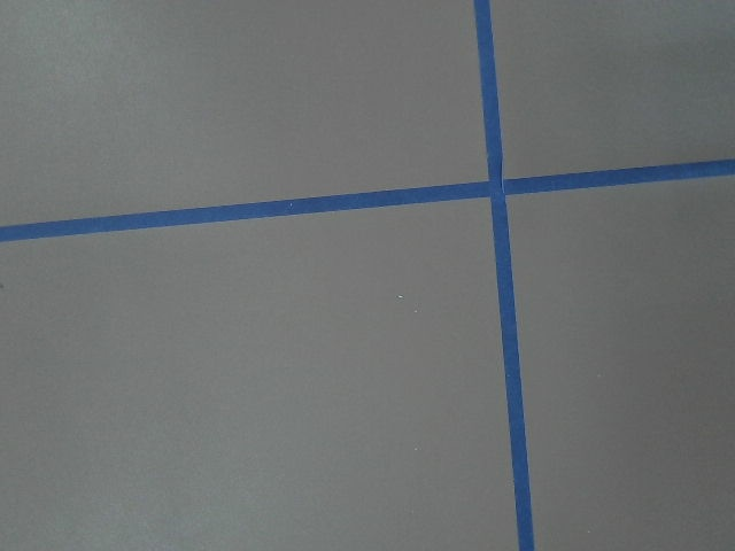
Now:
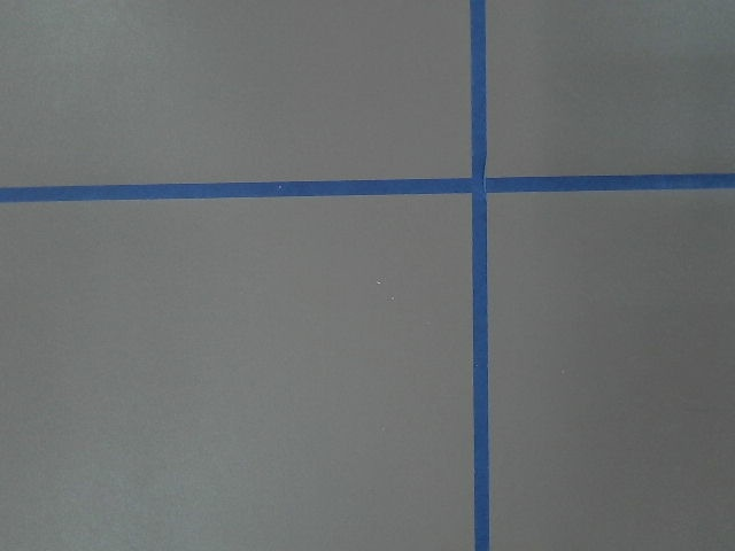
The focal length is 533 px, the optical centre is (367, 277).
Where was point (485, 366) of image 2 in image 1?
[517, 376]
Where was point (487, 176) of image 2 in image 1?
[505, 178]
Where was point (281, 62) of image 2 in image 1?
[284, 77]
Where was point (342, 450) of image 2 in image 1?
[375, 473]
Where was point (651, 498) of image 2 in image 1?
[702, 502]
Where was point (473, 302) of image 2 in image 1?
[500, 309]
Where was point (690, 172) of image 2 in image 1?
[716, 159]
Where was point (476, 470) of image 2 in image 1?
[515, 484]
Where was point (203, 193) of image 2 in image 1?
[212, 217]
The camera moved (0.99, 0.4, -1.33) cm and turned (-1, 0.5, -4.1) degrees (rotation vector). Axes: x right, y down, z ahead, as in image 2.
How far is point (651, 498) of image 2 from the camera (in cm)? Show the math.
Match in image 1: (702, 502)
Lens distortion: small
With the camera's turn undone = (702, 502) rotated by (1, -0.5, 4.1) degrees = (677, 513)
Shift in x = 677 - 651 = 26 px
Pixels from centre = 677 - 367 = 310 px
Depth = (focal length * move right - pixels from centre * move ahead) / shift = (533 * 0.99 - 310 * (-1.33)) / 26 = (527.67 - (-412.3)) / 26 = 939.97 / 26 = 36.2 cm
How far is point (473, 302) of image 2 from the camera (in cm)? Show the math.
Match in image 1: (500, 309)
Lens distortion: small
With the camera's turn undone = (500, 309) rotated by (1, -0.5, 4.1) degrees = (493, 309)
Shift in x = 493 - 473 = 20 px
Pixels from centre = 493 - 367 = 126 px
Depth = (focal length * move right - pixels from centre * move ahead) / shift = (533 * 0.99 - 126 * (-1.33)) / 20 = (527.67 - (-167.58)) / 20 = 695.25 / 20 = 34.8 cm
